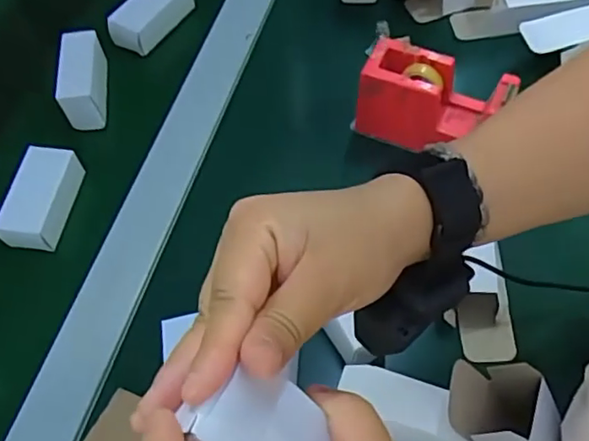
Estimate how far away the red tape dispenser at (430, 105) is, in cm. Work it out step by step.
Opposite edges: (366, 58), (506, 104)
Physical span ≈ 13.2 cm
Span in the image = sqrt((506 - 366)^2 + (104 - 58)^2) = 147 px
Focal length ≈ 600 px
Distance = focal length * physical span / span in the image = 600 * 13.2 / 147 = 53.9 cm
